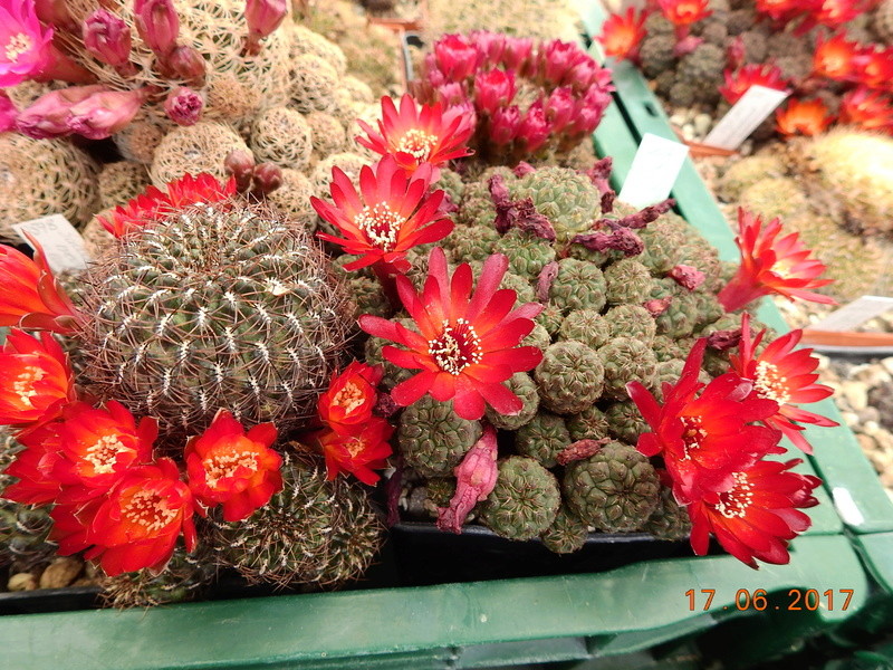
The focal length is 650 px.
> Give me the direct distance from the cactus flower bud at (471, 481) to the red cactus flower at (460, 338). I need it in mm. Just the number.
38
> Give me the direct distance from the globular cactus at (213, 318) to the plastic plant tag at (745, 117). I need it in mm. Just the number.
284
> Give me the direct distance from the green cactus cluster at (577, 361) to the point at (825, 201). I need it in mm. Just the number.
215
